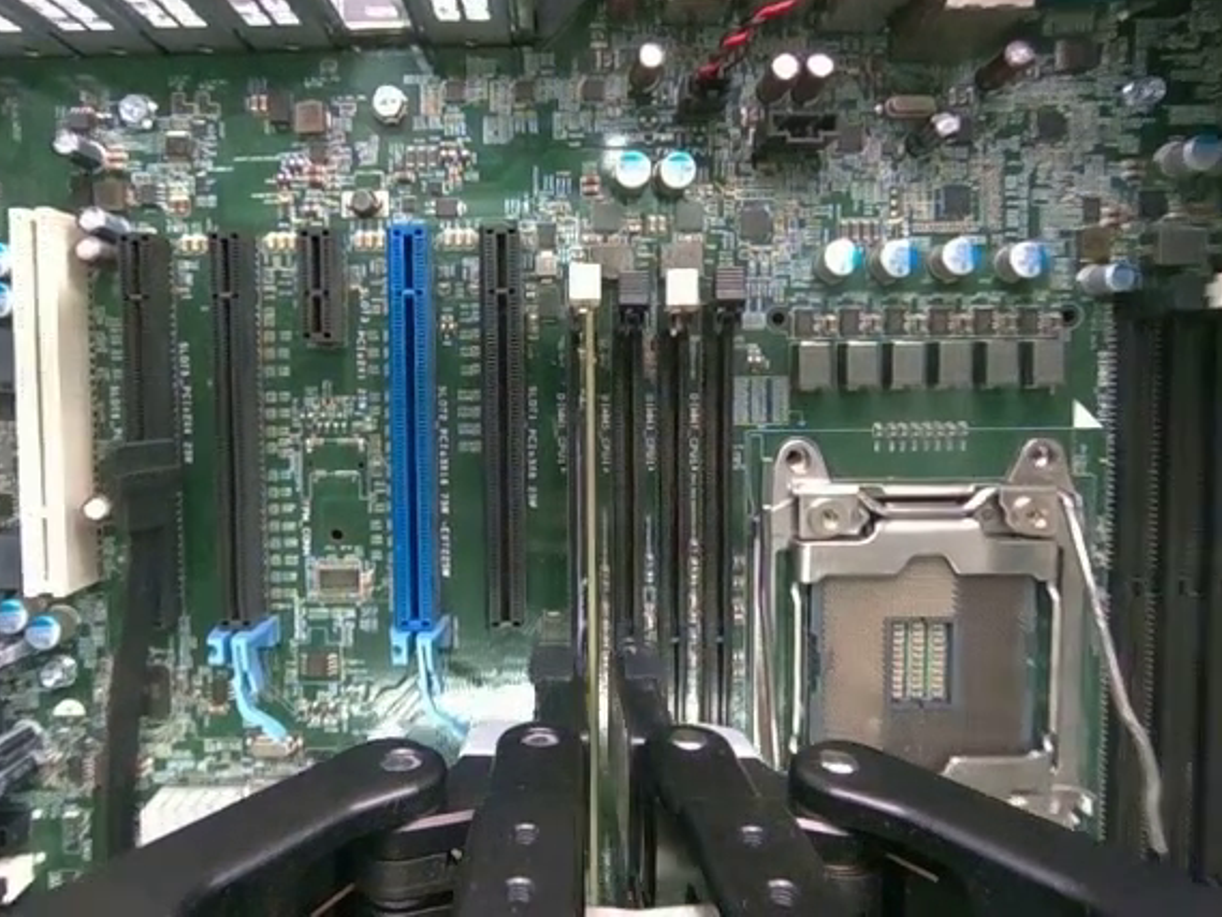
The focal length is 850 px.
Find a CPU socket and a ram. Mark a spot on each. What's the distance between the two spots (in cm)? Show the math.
CPU socket: at (922, 638), depth ≈ 19.4 cm
Ram: at (591, 512), depth ≈ 18.6 cm
Difference in the image plane ≈ 8.3 cm
Depth difference = 19.4 − 18.6 = 0.8 cm
Total distance = √(difference in the image plane² + depth difference²) = √(8.3² + 0.8²) = 8.3 cm
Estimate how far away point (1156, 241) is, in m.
0.186
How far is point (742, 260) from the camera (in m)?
0.193
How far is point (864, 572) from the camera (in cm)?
18.9
